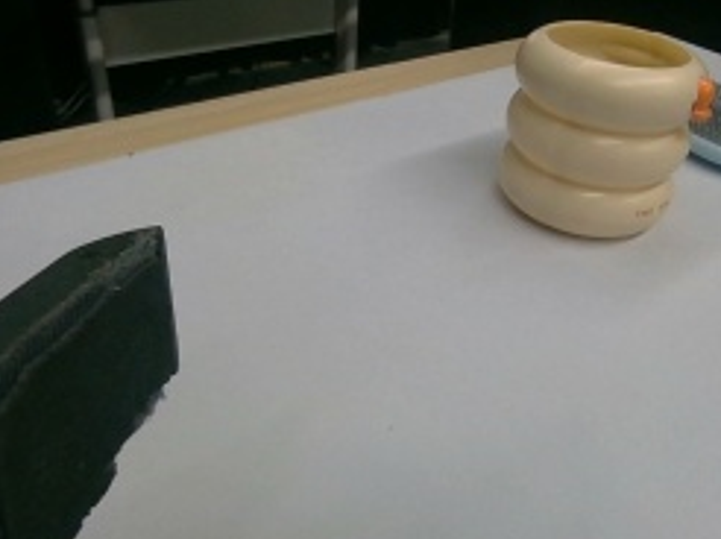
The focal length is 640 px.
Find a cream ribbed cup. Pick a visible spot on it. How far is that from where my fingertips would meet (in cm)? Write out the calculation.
Where the fingertips would meet: at (482, 250), depth ≈ 11.4 cm
Cream ribbed cup: at (599, 112), depth ≈ 31.4 cm
Ahead = object depth − fingertip depth = 31.4 − 11.4 = 20.0 cm
Right of the fingertips ≈ 7.5 cm
Down from the fingertips ≈ -5.5 cm
Straight-line distance = √(ahead² + right² + down²) = √(20.0² + 7.5² + (-5.5)²) = 22.1 cm
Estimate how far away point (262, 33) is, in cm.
178.7
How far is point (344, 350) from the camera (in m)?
0.268
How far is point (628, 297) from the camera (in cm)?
31.9
